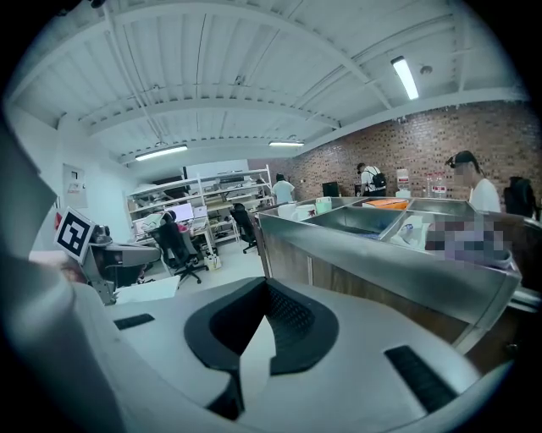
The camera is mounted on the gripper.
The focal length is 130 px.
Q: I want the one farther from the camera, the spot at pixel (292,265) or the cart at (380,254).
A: spot at pixel (292,265)
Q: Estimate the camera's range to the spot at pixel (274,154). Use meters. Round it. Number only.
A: 4.2
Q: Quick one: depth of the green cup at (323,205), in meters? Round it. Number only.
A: 0.5
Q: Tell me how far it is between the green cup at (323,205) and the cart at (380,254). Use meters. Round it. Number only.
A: 0.3
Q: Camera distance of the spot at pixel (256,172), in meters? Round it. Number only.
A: 3.5
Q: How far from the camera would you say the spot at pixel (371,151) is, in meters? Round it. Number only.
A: 2.4
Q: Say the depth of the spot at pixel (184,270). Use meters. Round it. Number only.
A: 1.9
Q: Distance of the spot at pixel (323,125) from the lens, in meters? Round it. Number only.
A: 3.1
